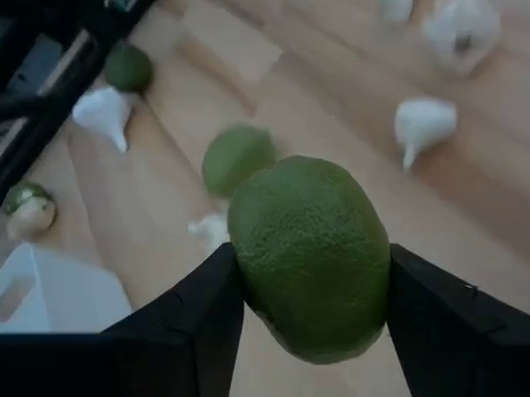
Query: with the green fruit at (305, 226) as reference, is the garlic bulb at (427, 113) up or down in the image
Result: up
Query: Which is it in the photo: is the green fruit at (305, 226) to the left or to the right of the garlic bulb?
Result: left
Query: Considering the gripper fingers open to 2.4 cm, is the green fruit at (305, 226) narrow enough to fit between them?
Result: no
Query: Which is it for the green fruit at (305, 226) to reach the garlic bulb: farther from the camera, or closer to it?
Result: farther
